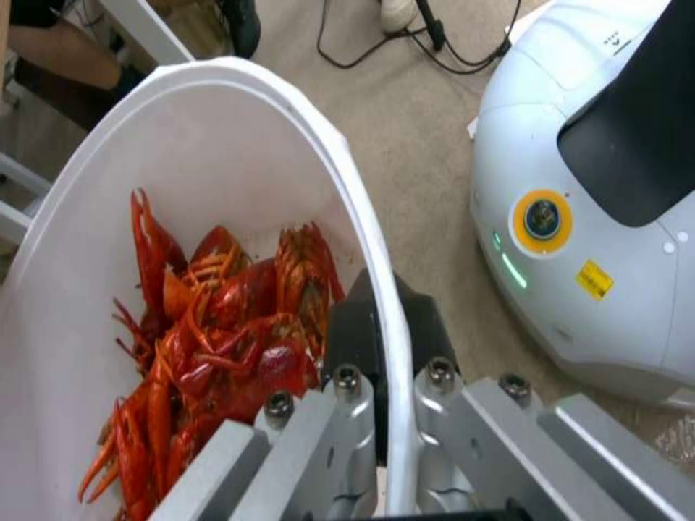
<question>Find the depth of the surface at (53,40).
[1] 62 inches
[2] 42 inches</question>
<answer>[2]</answer>
<question>What depth would a depth sensor at the camera report for the surface at (651,116)?
[1] 31 inches
[2] 13 inches
[3] 48 inches
[4] 20 inches</question>
<answer>[4]</answer>
<question>If you measured from the camera, would the surface at (17,137) or the surface at (690,210) be closer?
[1] the surface at (17,137)
[2] the surface at (690,210)</question>
<answer>[2]</answer>
<question>I want to know how far the surface at (531,288) is from the camera.
[1] 9 inches
[2] 14 inches
[3] 23 inches</question>
<answer>[3]</answer>
<question>Taking 40 inches as the threshold, is the surface at (682,364) beyond it from the camera?
[1] Yes
[2] No</question>
<answer>[2]</answer>
<question>How far would I have to move to get from the surface at (651,116) to the surface at (682,364) in a straight line?
[1] 11 inches
[2] 5 inches</question>
<answer>[1]</answer>
<question>the depth at the surface at (633,217)?
[1] 10 inches
[2] 20 inches</question>
<answer>[2]</answer>
<question>Length of the straight line joining the surface at (531,288) and the surface at (690,210)?
[1] 8 inches
[2] 16 inches
[3] 4 inches
[4] 32 inches</question>
<answer>[1]</answer>
